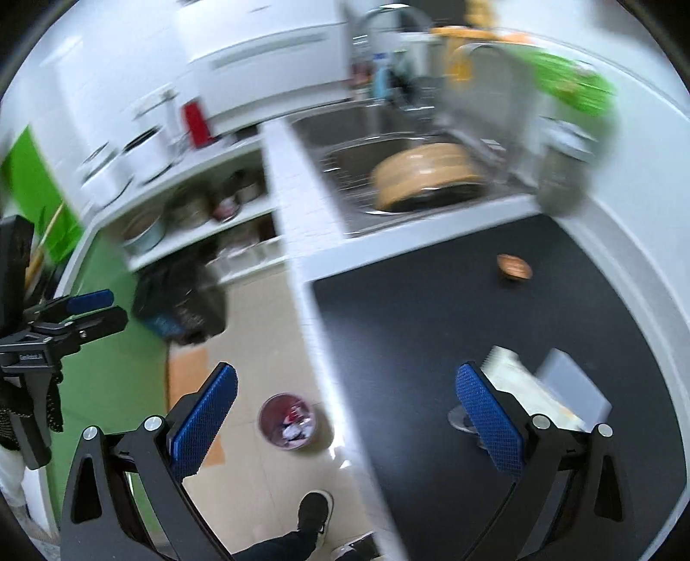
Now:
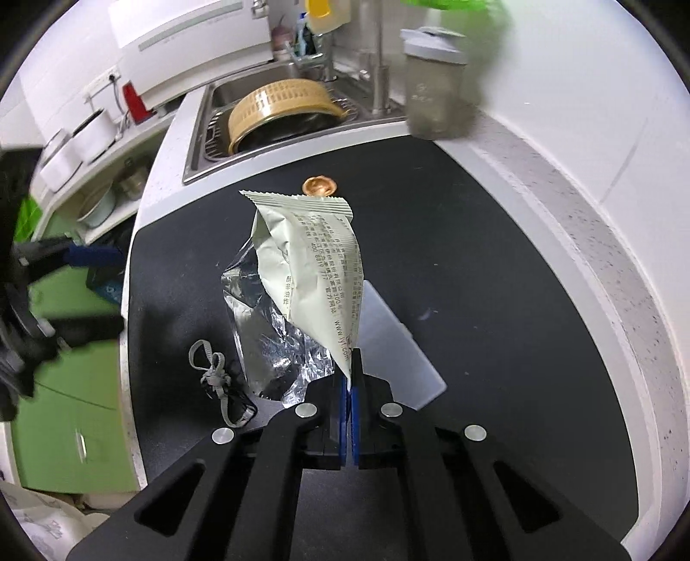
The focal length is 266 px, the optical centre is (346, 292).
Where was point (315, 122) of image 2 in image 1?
[463, 190]
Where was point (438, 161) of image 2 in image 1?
[565, 240]
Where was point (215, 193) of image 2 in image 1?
[404, 256]
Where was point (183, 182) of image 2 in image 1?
[347, 234]
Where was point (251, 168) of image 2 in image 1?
[429, 232]
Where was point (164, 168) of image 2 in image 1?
[299, 211]
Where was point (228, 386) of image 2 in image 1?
hidden
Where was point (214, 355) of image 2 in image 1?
hidden
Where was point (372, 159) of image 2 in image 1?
[527, 238]
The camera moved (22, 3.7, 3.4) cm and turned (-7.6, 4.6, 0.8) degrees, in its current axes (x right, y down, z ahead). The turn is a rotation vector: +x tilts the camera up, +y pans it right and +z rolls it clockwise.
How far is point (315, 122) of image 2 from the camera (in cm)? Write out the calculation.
Same point in image 1: (463, 190)
Lens distortion: too large to triangulate
Depth by eye: about 35.2 cm
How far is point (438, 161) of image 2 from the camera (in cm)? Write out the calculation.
Same point in image 1: (565, 240)
Lens distortion: too large to triangulate
Depth by eye: about 30.8 cm
